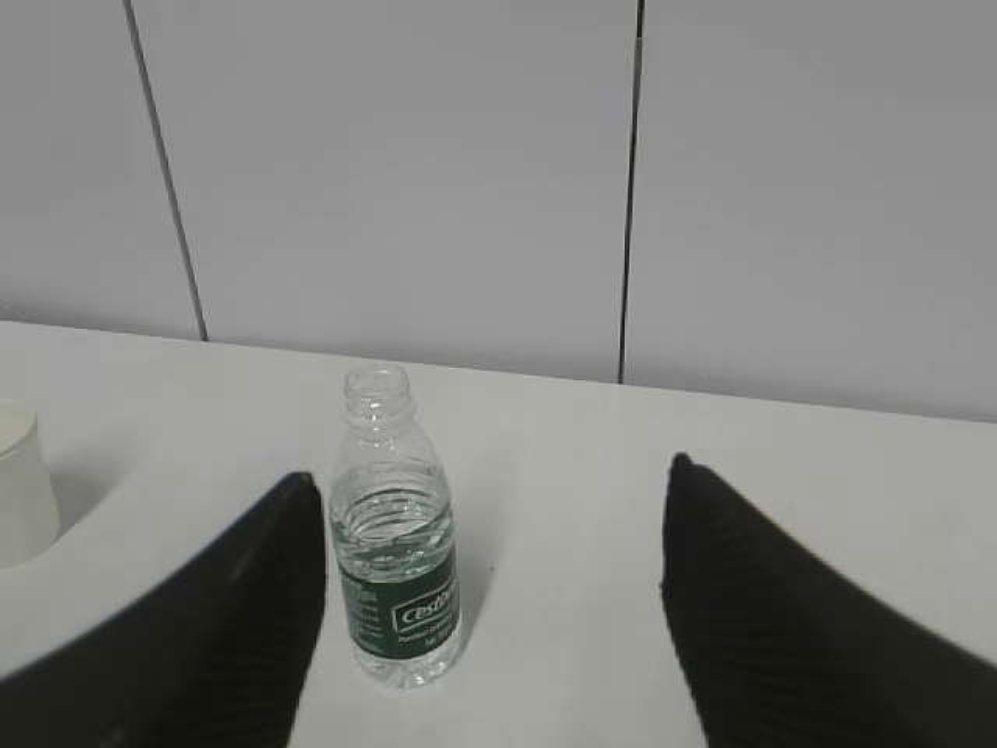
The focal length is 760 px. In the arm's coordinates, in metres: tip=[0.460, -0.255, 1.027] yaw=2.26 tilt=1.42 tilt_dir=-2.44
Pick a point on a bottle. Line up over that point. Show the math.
Bottle: pixel (398, 538)
Where the gripper would land: below the picture
Offset right in the picture ~ -0.048 m
Offset up in the picture ~ 0.164 m
Picture right, in the arm's axes = (cos(yaw), sin(yaw)) = (cos(2.26), sin(2.26)) = (-0.636, 0.772)
Picture up, in the arm's axes = (-sin(yaw), cos(yaw)) = (-0.772, -0.636)
Move = offset right * picture right + offset up * picture up = -0.048 * (-0.636, 0.772) + 0.164 * (-0.772, -0.636) = (-0.096, -0.141) m
Goal = tip + move = (0.460, -0.255) + (-0.096, -0.141) = (0.364, -0.396) m
Length of the move = sqrt((-0.096)**2 + (-0.141)**2) = 0.171 m
Lined up before moving (within 0.02 m)? 0.171 >= 0.02, so no
